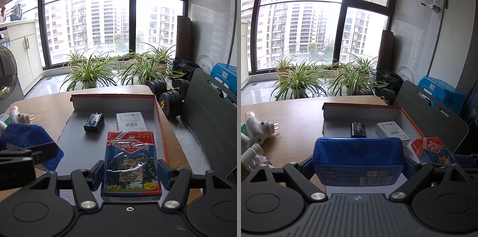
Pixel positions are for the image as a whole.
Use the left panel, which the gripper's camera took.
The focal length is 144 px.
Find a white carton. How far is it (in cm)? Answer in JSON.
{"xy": [130, 120], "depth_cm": 31.3}
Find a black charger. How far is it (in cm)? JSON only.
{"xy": [94, 123], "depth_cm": 31.3}
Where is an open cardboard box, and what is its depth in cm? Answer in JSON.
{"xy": [113, 98], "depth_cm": 36.7}
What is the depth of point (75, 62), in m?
1.45
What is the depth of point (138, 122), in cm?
30.9
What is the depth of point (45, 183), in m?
0.07
